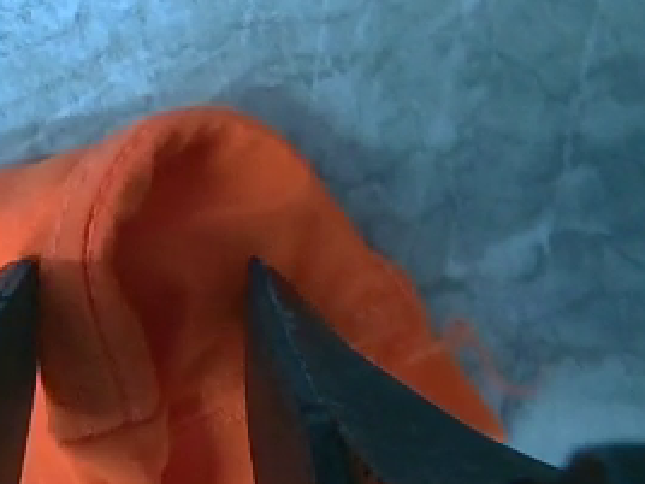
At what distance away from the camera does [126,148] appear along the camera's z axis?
0.141 meters

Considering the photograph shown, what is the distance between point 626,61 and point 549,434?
0.206 ft

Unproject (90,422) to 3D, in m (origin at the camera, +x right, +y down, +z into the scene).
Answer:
(-0.038, 0.030, 0.155)

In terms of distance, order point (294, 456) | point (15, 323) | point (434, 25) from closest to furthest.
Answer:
point (294, 456) < point (15, 323) < point (434, 25)

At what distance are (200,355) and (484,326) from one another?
4.7 centimetres

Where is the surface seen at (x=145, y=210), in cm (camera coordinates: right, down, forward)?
(-2.8, -0.5, 14.7)

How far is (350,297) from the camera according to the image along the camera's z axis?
156 mm

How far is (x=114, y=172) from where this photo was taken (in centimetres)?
14.1

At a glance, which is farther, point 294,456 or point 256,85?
point 256,85

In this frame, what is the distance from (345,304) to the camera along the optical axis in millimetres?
156

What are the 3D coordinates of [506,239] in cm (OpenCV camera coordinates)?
(2.8, -0.1, 15.6)

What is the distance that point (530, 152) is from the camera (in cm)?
15.1

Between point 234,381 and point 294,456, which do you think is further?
point 234,381

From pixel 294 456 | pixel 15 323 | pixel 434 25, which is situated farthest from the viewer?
pixel 434 25

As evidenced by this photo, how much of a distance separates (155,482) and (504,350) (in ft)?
0.203

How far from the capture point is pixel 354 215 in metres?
0.159

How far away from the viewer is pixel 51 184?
15.2 cm

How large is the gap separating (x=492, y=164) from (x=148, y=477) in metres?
0.076

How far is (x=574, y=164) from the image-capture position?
15.0cm

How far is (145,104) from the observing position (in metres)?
0.157
